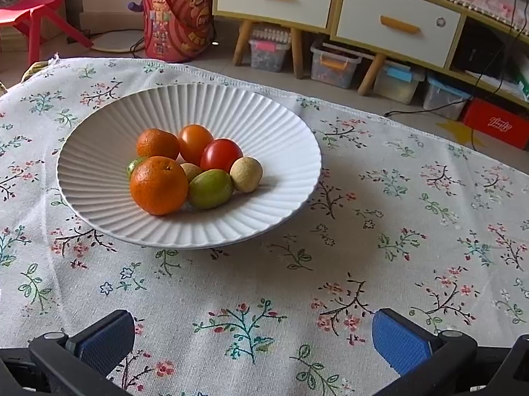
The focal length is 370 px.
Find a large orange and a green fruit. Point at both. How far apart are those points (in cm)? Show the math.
Large orange: pixel (158, 183), depth ≈ 23.8 cm
Green fruit: pixel (210, 188), depth ≈ 26.1 cm
Offset across the image ≈ 3.3 cm
Depth offset = 26.1 − 23.8 = 2.3 cm
Distance = √(offset across the image² + depth offset²) = √(3.3² + 2.3²) = 4.0 cm
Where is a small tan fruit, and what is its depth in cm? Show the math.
Location: (246, 170)
Edge pixels: (237, 190), (253, 158)
Size in pixels = √((253 − 237)² + (190 − 158)²) = 36 px
Actual size ≈ 2.7 cm
Depth = focal length × actual size / size in pixels = 370 × 2.7 / 36 = 27.8 cm
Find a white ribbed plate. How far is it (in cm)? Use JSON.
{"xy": [97, 152], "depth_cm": 28.9}
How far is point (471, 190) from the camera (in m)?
0.357
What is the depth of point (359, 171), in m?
0.351
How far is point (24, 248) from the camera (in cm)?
24.5
